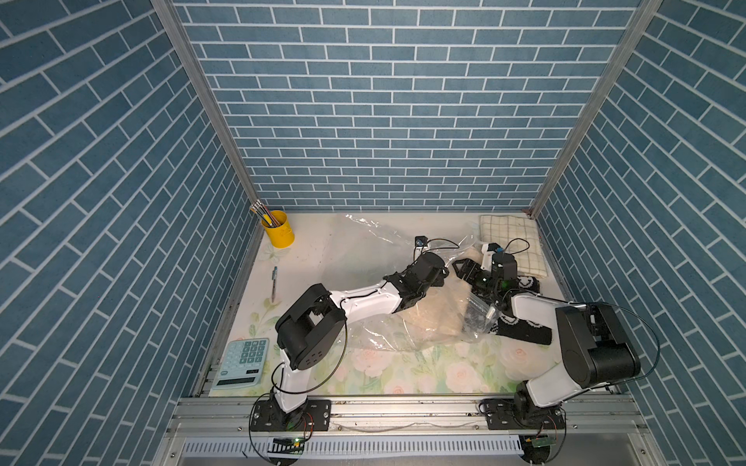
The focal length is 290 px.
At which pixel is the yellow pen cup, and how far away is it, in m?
(281, 235), 1.053 m
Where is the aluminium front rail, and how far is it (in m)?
(414, 428), 0.740 m
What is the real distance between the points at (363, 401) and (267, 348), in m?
0.327
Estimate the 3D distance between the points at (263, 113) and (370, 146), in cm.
36.6
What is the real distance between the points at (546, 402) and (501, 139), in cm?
80.6
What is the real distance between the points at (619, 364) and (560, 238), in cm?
72.9
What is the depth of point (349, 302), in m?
0.534
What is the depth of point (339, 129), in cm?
97.7
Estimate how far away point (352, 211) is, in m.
1.272
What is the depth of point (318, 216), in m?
1.224
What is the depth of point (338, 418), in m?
0.759
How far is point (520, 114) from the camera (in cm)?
94.2
